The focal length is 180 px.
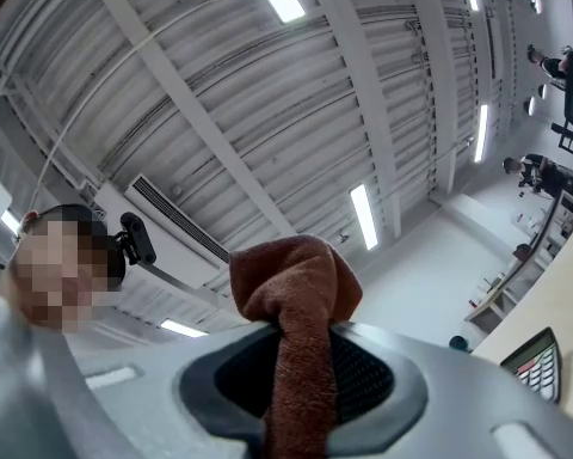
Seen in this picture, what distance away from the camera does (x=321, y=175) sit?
2413 mm

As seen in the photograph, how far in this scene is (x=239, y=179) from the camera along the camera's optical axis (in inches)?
73.90

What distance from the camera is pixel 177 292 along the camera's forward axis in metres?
2.479

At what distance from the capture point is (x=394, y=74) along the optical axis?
70.09 inches

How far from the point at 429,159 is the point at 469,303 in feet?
9.255

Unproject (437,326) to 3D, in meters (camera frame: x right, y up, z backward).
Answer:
(2.421, -1.608, -2.111)

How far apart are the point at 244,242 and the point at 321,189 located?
1384mm

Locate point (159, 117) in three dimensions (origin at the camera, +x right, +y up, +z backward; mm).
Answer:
(-1295, 1104, -1466)

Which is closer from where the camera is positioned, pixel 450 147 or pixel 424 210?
pixel 450 147

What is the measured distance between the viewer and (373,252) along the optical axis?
11.751 ft

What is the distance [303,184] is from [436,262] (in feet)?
9.585

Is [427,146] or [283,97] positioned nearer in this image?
[283,97]

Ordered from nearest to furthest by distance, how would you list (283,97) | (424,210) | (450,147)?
(283,97)
(450,147)
(424,210)

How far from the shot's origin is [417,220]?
341.4 centimetres

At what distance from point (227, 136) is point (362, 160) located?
1.890 metres

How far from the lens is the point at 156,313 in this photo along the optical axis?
2.881m

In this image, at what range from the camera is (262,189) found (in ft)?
6.652

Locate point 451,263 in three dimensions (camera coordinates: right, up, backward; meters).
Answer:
(3.087, -0.644, -2.537)

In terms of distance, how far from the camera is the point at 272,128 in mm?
1887

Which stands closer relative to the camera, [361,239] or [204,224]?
[204,224]

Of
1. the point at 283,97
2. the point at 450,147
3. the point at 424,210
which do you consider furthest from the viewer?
the point at 424,210

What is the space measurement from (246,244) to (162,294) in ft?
5.672

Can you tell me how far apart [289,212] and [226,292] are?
1923 mm
